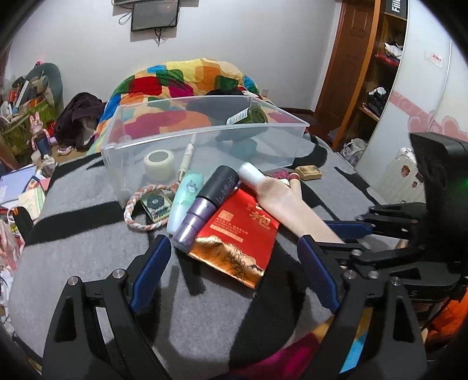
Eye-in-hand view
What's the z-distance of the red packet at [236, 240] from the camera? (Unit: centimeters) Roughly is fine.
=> Maybe 13 centimeters.
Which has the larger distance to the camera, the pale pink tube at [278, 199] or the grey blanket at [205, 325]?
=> The pale pink tube is farther.
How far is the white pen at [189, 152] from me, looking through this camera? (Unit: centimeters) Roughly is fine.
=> 18 centimeters, roughly.
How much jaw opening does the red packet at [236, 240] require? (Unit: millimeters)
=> Just about 53 millimeters.
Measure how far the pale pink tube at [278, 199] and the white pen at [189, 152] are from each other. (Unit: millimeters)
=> It comes to 100 millimeters.
